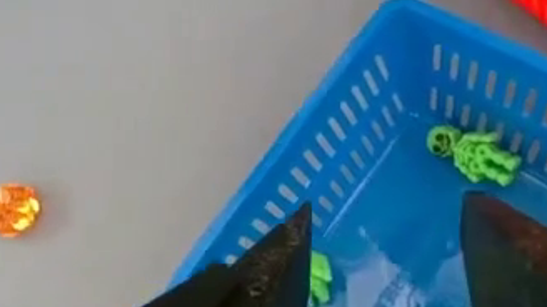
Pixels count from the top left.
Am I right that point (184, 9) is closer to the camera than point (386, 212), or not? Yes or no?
no
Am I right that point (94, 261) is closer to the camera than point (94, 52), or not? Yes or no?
yes
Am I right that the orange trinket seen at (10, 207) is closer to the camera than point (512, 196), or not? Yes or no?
no
